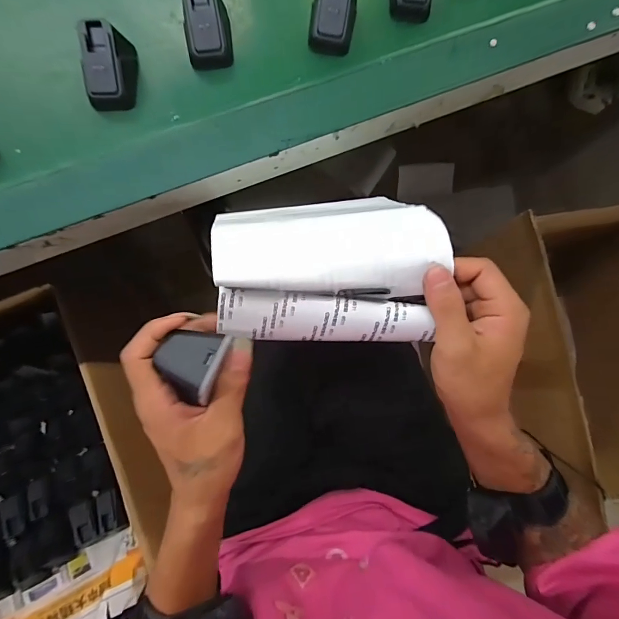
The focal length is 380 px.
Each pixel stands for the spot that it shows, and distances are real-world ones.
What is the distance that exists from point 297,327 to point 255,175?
195mm

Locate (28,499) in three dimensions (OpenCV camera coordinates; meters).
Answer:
(-0.442, 0.298, 0.600)

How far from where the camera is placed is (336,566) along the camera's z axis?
13.15 inches

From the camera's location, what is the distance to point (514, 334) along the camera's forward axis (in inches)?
10.11

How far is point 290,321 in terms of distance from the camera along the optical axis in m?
0.28

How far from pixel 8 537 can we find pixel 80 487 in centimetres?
10.6

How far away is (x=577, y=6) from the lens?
1.298 feet

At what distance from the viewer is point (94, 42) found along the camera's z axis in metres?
0.35

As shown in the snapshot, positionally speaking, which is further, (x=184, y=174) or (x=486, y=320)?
(x=184, y=174)

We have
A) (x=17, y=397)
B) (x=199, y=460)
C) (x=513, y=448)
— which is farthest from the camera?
(x=17, y=397)

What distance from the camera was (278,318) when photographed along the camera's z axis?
0.908 feet

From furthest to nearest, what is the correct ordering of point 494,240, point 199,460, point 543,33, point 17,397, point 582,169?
1. point 582,169
2. point 494,240
3. point 17,397
4. point 543,33
5. point 199,460

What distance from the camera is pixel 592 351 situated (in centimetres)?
94.5

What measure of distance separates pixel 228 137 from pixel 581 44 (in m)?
0.41

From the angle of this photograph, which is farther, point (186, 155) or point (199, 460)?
point (186, 155)

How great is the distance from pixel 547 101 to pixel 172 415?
137.8 cm

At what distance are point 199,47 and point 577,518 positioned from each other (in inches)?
21.06

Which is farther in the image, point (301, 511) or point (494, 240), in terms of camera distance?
point (494, 240)

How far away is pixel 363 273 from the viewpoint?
0.27 metres

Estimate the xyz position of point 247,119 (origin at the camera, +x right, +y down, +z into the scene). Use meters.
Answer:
(-0.063, -0.193, 0.388)

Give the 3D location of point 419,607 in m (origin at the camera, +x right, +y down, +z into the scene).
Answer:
(0.079, 0.214, 0.274)

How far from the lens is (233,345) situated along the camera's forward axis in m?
0.26

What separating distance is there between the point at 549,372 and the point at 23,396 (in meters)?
0.83
